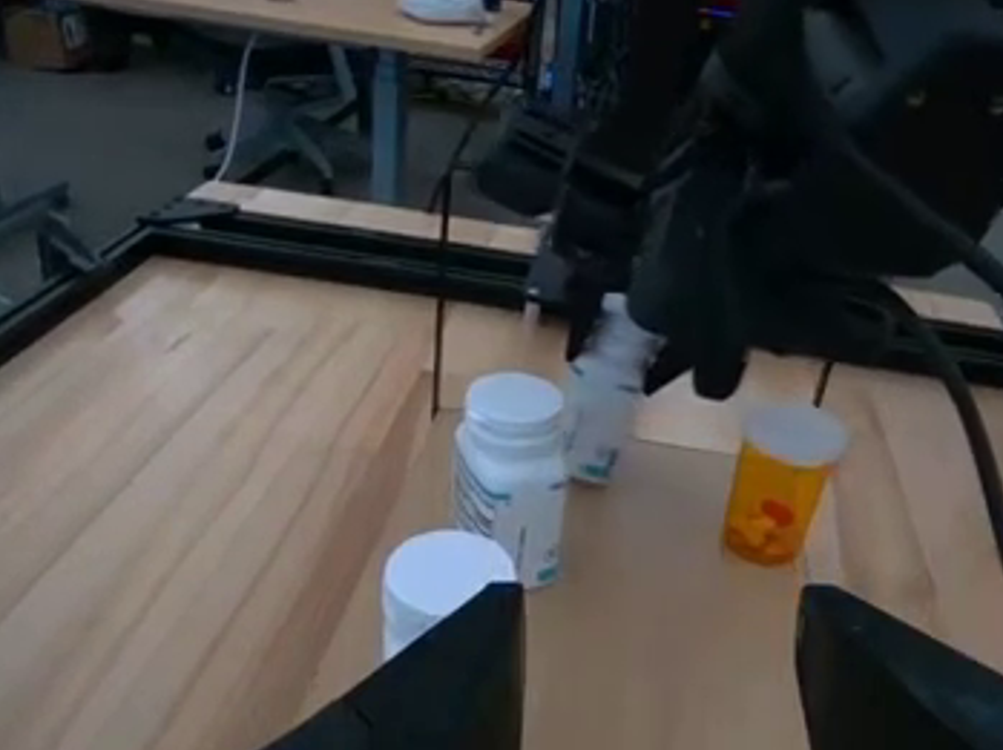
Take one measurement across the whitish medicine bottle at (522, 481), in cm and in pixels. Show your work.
True size ≈ 4.3 cm
Opposite edges: (455, 481), (564, 481)
Size in the image = 564 - 455 = 109 px
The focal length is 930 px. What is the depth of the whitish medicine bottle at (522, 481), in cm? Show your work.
Depth = focal length * true size / size in the image = 930 * 4.3 / 109 = 36.7 cm
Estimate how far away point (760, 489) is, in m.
0.42
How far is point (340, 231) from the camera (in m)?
0.80
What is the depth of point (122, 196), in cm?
309.0
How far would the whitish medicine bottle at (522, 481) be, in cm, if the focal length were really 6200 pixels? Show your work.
Depth = focal length * true size / size in the image = 6200 * 4.3 / 109 = 244.6 cm
